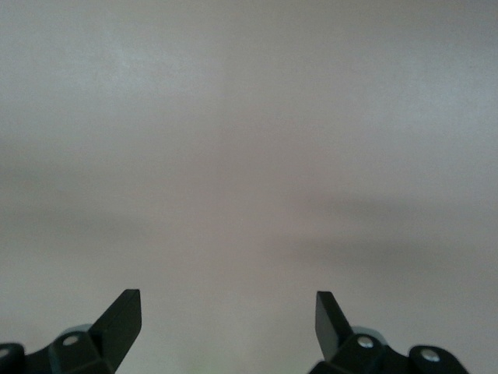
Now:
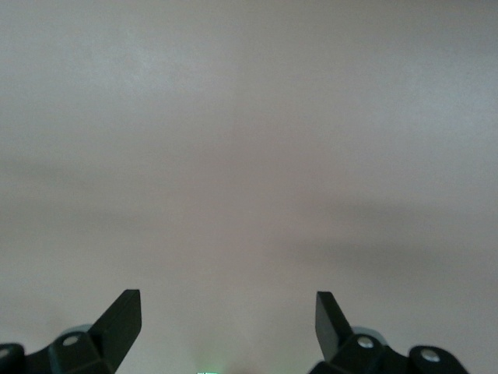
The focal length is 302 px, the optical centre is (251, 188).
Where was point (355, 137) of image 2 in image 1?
[351, 138]
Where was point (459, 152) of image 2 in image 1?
[463, 151]
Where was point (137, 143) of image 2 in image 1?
[118, 149]
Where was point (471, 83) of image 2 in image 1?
[475, 78]
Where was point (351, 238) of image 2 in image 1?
[349, 245]
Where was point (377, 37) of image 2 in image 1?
[372, 30]
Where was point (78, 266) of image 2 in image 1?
[58, 281]
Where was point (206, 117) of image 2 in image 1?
[191, 119]
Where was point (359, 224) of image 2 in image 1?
[357, 231]
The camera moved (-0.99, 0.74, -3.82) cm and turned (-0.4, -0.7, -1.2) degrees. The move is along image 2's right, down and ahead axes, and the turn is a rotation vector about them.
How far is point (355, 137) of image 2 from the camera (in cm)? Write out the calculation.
Match in image 1: (351, 138)
Lens distortion: small
Corrected for the turn = (351, 138) rotated by (0.4, 0.7, 1.2) degrees = (356, 138)
Shift in x = 356 − 355 = 1 px, too small to triangulate
Depth ≈ 53.2 cm
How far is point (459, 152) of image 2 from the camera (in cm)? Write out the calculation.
Match in image 1: (463, 151)
Lens distortion: small
Corrected for the turn = (463, 151) rotated by (0.4, 0.7, 1.2) degrees = (469, 153)
Shift in x = 469 − 459 = 10 px
Pixels from centre = 469 − 251 = 218 px
Depth = (focal length × move right − pixels from centre × move ahead) ÷ shift = (302 × (-0.99) − 218 × (-3.82)) ÷ 10 = (-298.98 − (-832.76)) ÷ 10 = 533.78 ÷ 10 = 53.4 cm
